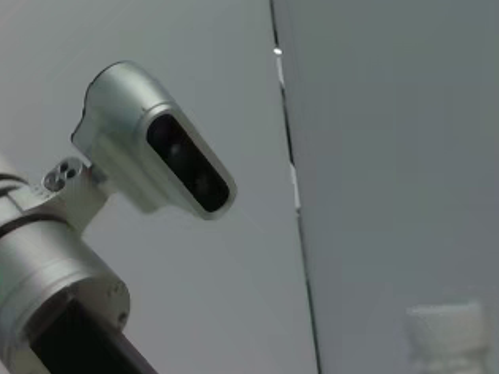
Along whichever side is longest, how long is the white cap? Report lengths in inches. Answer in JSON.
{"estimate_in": 1.2}
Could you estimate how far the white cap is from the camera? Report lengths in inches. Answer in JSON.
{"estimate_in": 14.9}
